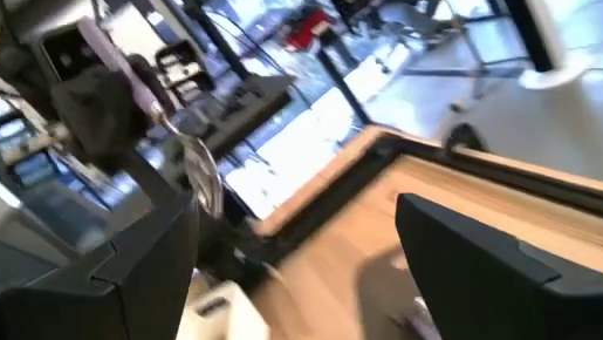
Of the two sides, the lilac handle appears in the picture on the left.
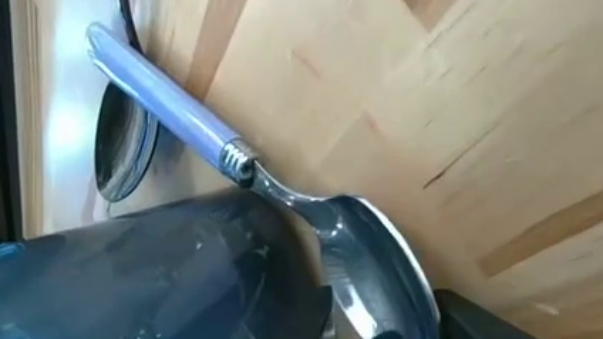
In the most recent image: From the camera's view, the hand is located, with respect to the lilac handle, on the right.
